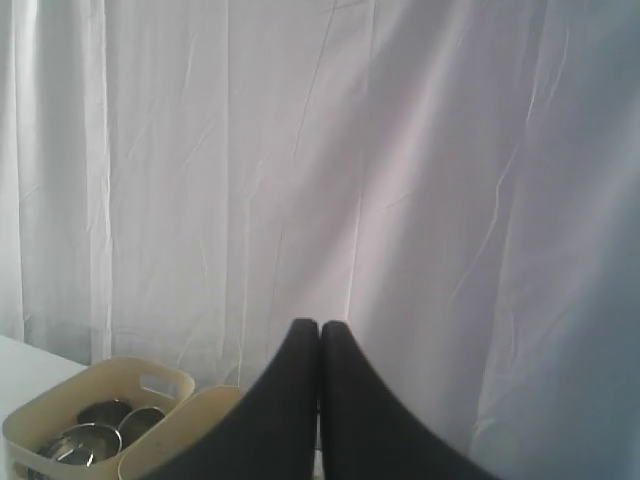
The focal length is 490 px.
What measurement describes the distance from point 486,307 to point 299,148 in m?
0.395

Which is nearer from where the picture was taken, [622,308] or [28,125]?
[622,308]

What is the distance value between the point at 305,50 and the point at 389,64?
139 mm

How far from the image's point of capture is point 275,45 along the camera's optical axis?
2.644 feet

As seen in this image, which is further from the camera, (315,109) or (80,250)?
(80,250)

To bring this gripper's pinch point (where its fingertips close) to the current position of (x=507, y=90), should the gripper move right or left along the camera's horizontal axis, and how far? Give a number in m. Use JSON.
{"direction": "right", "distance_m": 0.264}

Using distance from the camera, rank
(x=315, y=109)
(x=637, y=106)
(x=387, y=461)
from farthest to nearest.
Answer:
(x=315, y=109) → (x=637, y=106) → (x=387, y=461)

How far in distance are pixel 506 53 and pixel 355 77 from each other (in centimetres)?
21.9

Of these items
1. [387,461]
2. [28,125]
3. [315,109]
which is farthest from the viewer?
[28,125]

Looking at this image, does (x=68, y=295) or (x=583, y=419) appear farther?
(x=68, y=295)

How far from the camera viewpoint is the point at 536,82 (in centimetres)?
67.8

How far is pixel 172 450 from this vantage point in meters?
0.698

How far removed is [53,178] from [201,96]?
407mm

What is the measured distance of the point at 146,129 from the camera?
3.072 feet

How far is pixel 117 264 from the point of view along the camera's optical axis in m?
1.047

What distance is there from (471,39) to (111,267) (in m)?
0.826

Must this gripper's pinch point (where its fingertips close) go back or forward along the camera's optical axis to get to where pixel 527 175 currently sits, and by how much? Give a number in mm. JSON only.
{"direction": "forward", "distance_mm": 587}

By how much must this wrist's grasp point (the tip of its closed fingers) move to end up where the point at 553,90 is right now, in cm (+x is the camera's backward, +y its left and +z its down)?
(-55.3, -31.8, -20.5)

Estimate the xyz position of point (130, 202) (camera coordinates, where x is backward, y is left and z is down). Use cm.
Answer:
(-99.3, 37.8, -3.1)

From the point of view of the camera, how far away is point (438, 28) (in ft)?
2.360

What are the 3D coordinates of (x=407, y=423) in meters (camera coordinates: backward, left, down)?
(-0.075, -0.013, 0.031)

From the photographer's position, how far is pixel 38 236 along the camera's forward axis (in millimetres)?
1097

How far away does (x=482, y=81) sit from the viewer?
0.702 metres

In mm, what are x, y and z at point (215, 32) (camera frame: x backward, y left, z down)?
(-839, 175, -314)

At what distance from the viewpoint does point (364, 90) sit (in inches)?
30.27

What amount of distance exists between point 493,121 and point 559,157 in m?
0.102

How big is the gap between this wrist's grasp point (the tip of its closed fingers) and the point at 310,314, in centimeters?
79.9
